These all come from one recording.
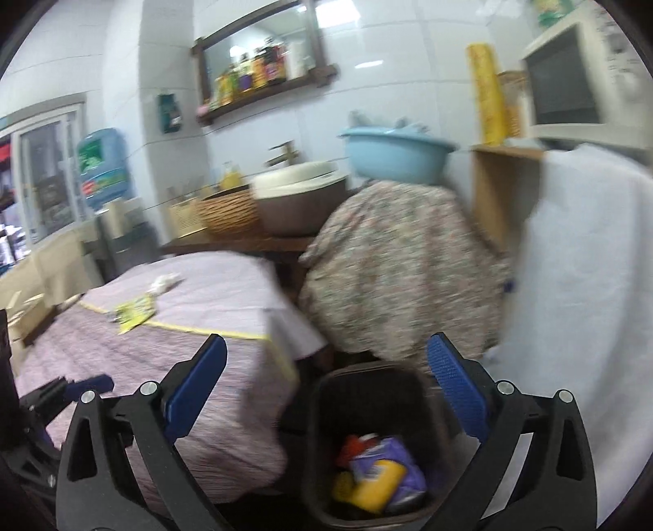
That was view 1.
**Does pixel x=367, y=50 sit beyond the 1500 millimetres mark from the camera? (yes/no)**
no

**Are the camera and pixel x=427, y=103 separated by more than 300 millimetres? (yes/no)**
yes

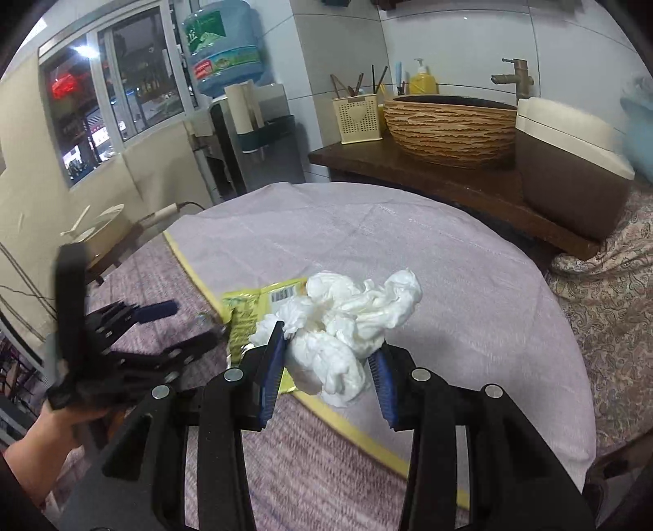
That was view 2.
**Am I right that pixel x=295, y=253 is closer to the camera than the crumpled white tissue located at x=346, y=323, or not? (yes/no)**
no

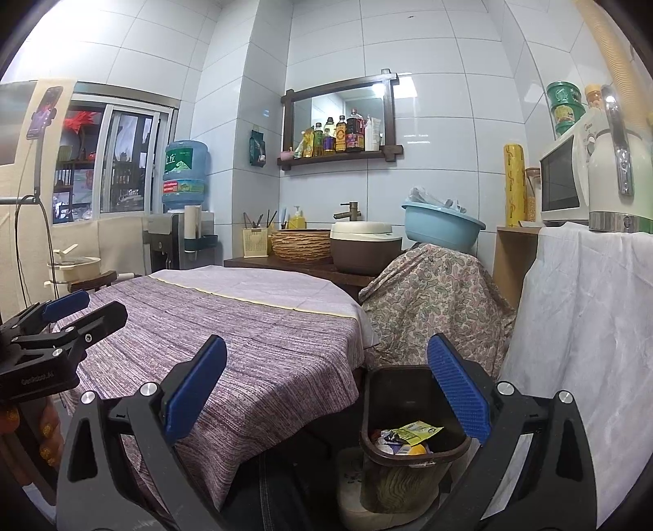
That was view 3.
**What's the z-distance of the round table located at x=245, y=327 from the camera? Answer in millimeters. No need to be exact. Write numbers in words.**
four hundred thirty-seven millimetres

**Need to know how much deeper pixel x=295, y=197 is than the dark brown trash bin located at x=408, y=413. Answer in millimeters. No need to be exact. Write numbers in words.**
nine hundred thirty-five millimetres

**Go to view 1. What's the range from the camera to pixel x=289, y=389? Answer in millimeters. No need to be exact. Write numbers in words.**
three hundred twenty-six millimetres

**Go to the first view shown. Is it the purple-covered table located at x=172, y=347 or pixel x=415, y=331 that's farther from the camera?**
pixel x=415, y=331

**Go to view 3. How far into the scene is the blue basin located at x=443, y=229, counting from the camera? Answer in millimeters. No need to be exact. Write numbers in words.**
seven hundred ninety-three millimetres

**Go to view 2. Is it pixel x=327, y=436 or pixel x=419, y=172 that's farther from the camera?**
pixel x=419, y=172

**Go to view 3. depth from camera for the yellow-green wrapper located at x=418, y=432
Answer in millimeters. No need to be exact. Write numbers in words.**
four hundred seventy-two millimetres

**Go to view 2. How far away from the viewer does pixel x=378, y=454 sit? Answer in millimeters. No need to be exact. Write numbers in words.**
one hundred thirty-five millimetres

